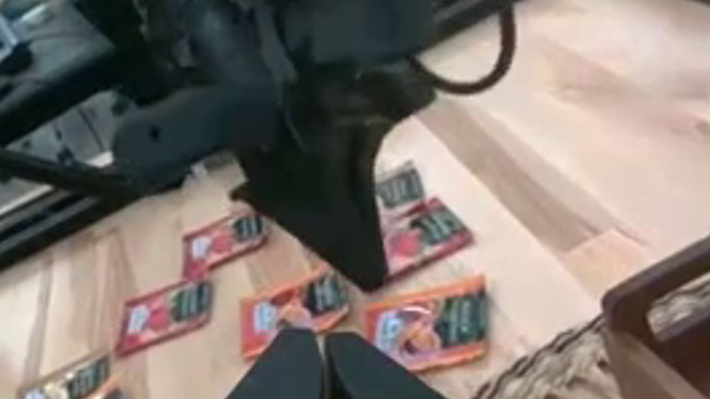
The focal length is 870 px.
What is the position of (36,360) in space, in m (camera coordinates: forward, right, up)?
(0.650, -0.249, -0.125)

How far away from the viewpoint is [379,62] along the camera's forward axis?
0.384 m

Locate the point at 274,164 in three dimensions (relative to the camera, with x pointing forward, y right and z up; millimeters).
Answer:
(390, -37, 16)

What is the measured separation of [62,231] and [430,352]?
47.8cm

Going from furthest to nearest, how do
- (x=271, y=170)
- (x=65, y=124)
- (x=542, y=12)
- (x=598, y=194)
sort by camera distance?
(x=65, y=124)
(x=542, y=12)
(x=598, y=194)
(x=271, y=170)

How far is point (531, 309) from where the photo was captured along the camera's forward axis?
49.1 cm

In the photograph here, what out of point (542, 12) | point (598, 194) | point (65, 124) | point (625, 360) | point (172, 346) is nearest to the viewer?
point (625, 360)

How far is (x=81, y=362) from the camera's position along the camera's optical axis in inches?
24.55

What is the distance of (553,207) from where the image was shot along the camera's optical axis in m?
0.562

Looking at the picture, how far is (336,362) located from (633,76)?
600 millimetres

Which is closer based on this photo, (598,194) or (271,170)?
(271,170)

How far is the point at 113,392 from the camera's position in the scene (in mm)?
575

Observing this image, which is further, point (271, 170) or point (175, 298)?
point (175, 298)

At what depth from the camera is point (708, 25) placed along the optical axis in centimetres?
67.2

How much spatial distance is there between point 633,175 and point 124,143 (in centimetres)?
33.5

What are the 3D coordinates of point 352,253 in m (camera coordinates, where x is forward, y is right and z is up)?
(0.407, -0.003, -0.025)

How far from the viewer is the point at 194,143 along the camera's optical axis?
337mm

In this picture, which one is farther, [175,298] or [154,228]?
[154,228]

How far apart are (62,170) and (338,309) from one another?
0.398 metres

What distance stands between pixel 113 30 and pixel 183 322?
2.182 feet

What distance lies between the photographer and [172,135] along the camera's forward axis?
33.8cm

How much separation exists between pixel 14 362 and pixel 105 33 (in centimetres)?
62.8

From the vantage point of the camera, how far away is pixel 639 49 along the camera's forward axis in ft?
2.245
